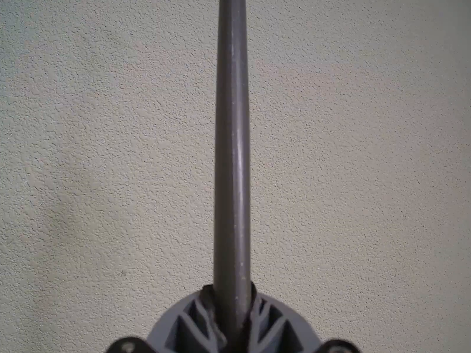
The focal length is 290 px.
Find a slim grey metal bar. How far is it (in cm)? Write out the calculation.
Location: (230, 131)
Edges: (215, 132), (249, 132)
Span in the image = 249 - 215 = 34 px
Physical span ≈ 1.4 cm
Distance from the camera = focal length * physical span / span in the image = 290 * 1.4 / 34 = 11.9 cm
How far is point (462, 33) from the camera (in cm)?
46.3
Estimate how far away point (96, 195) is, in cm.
27.0
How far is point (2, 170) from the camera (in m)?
0.240
